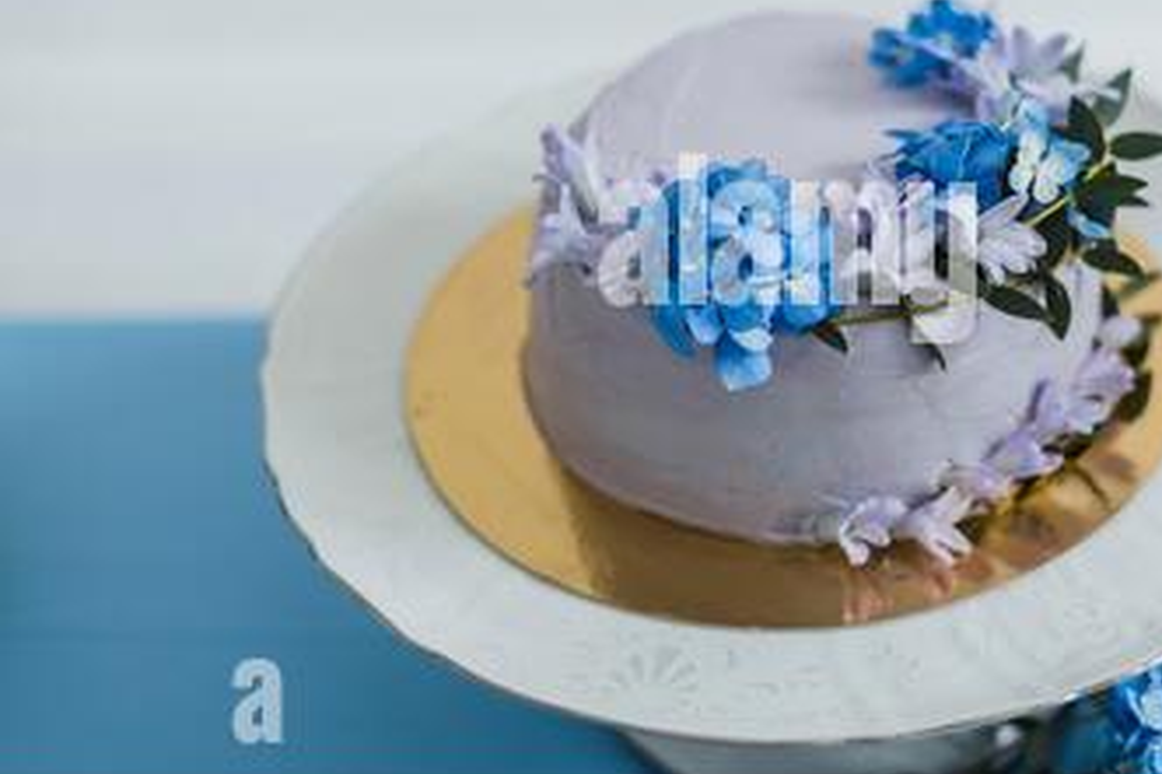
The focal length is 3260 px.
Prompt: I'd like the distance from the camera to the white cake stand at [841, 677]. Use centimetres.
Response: 86.8 cm

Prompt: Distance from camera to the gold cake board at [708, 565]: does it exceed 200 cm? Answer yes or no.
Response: no

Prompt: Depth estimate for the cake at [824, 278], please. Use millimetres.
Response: 856 mm

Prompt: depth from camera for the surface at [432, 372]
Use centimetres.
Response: 97.9 cm

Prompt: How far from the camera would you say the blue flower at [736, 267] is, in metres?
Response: 0.846 m

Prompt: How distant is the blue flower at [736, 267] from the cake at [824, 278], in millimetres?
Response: 25 mm

